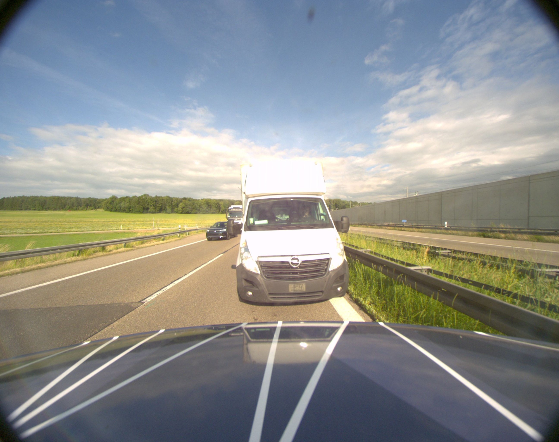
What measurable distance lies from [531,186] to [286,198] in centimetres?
2847

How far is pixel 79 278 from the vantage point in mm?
6575

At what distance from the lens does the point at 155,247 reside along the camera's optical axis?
576 inches

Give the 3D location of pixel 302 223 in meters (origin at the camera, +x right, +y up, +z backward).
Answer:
(0.55, -0.02, -4.93)

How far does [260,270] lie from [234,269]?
65cm

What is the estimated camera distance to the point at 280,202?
4.39 meters

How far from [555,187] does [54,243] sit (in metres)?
59.7

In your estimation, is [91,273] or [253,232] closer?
[253,232]

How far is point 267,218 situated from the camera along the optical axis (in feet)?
17.0

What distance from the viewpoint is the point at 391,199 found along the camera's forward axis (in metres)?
42.0

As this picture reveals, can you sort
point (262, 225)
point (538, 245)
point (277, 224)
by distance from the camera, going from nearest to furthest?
point (277, 224)
point (262, 225)
point (538, 245)

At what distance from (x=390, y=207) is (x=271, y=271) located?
153 feet

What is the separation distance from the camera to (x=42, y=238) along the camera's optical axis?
3660cm

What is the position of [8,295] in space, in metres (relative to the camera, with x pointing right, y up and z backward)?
(-7.02, -1.87, -5.06)

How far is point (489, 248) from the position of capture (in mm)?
10889

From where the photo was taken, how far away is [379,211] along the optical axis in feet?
155

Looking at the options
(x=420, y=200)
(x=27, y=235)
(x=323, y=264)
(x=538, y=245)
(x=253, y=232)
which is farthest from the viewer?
(x=27, y=235)

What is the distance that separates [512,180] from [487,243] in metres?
13.8

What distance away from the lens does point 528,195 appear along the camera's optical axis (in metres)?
19.3

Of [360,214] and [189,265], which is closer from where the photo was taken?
[189,265]

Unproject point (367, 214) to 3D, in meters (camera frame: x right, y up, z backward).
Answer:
(23.71, 2.46, -53.63)

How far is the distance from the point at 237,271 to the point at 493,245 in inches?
662
